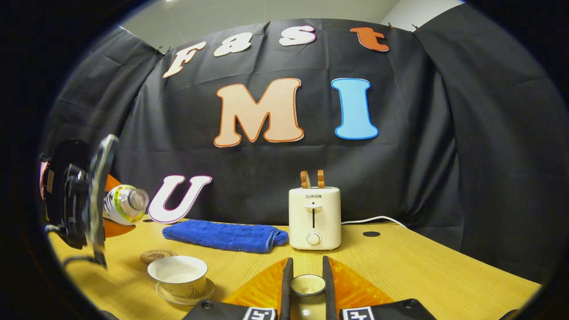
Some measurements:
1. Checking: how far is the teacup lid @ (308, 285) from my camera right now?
Its depth is about 9.8 cm.
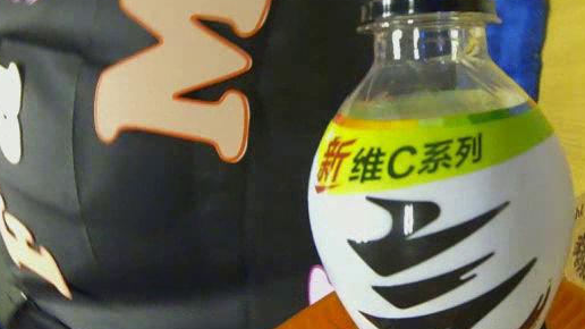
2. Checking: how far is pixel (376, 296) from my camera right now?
Its depth is about 8.0 cm.
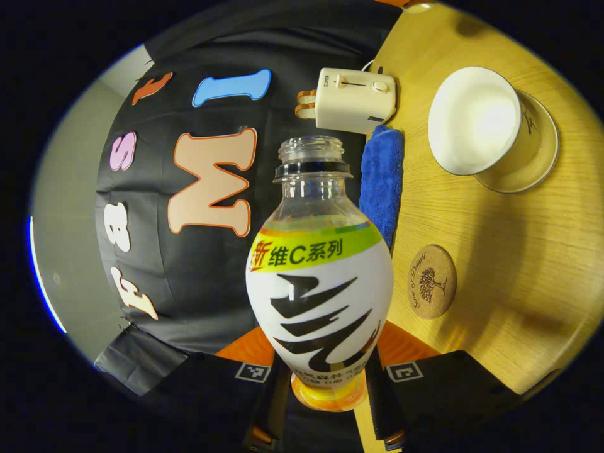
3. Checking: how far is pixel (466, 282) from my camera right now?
Its depth is about 15.5 cm.
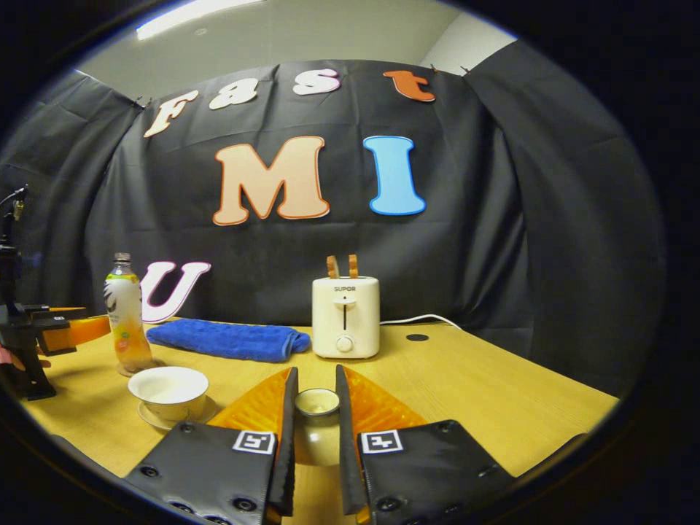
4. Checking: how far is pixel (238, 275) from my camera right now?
Its depth is about 74.1 cm.
